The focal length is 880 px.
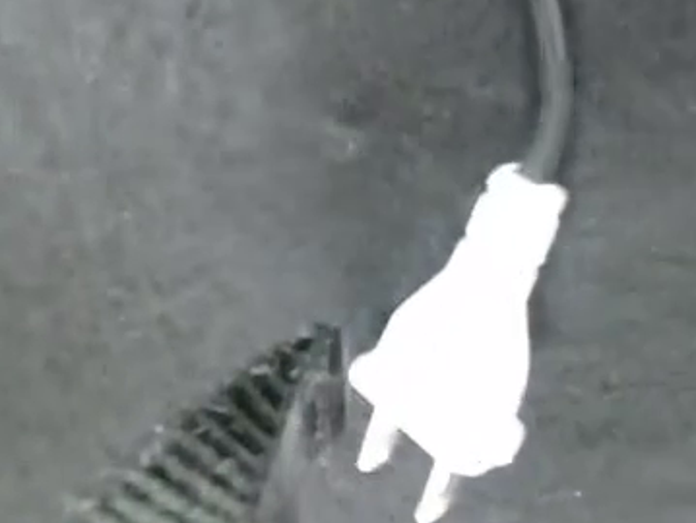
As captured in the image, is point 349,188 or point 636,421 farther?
point 636,421

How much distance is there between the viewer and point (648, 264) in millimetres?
128

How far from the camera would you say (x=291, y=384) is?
11.2 centimetres

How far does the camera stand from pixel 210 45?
10.9cm

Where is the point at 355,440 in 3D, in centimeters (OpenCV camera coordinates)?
(0.1, 3.1, 15.3)

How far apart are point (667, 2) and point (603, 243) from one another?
0.036 meters

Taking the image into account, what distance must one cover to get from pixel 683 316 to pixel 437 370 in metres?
0.040

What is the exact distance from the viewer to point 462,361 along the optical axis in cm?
12.9

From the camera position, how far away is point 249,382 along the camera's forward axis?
0.111m

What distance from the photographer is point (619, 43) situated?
0.107m

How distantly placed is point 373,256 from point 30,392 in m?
0.061

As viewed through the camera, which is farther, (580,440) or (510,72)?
(580,440)

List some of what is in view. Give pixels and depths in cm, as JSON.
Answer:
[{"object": "white two-prong plug", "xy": [454, 351], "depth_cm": 12.9}]

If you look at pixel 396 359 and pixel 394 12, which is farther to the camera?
pixel 396 359

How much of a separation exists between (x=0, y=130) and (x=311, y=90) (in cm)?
4.0

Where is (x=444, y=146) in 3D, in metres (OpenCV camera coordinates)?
(0.013, -0.015, 0.116)

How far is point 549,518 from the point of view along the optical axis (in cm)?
16.4

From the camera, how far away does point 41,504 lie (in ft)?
0.530
